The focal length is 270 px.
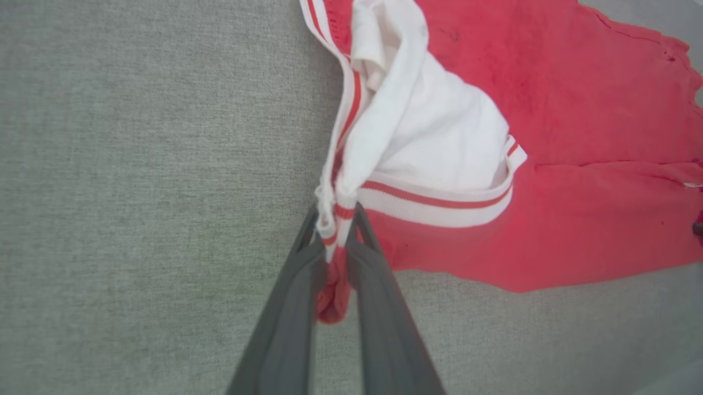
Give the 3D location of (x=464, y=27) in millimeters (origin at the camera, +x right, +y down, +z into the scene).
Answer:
(81, -113, 188)

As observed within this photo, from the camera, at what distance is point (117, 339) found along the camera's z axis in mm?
114

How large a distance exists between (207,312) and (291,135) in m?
0.10

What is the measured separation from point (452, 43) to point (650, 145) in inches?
8.21

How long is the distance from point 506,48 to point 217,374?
270mm

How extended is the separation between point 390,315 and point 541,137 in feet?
0.63

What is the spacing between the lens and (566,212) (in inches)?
7.29

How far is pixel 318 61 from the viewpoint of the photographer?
0.518 ft

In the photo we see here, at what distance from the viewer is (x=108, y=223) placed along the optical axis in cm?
11.9

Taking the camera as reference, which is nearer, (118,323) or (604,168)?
(118,323)

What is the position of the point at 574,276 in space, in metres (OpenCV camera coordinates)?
(0.158, 0.064, 0.185)

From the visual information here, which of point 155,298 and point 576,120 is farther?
point 576,120

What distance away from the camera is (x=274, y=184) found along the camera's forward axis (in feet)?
0.46

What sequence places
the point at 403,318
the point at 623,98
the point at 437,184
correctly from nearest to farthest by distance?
the point at 403,318 → the point at 437,184 → the point at 623,98

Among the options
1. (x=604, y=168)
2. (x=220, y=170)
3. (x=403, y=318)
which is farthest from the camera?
(x=604, y=168)

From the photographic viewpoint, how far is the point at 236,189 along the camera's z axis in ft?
0.44

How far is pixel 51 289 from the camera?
110 mm

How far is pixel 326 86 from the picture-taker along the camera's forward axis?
0.16m

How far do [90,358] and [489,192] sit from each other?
0.623 ft

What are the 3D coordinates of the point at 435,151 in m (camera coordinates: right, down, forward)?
(0.035, -0.015, 0.111)

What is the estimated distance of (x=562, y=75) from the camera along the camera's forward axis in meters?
0.21

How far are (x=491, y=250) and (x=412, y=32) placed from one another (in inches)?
5.32

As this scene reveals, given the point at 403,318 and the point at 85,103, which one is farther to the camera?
the point at 85,103
